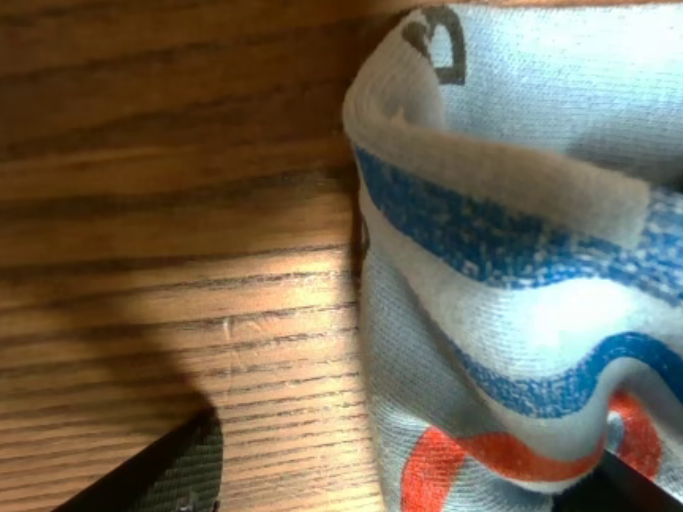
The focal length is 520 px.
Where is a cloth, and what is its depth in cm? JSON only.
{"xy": [607, 315], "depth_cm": 5.7}
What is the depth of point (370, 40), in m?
0.063
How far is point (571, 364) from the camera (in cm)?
6.0
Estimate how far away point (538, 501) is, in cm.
8.0
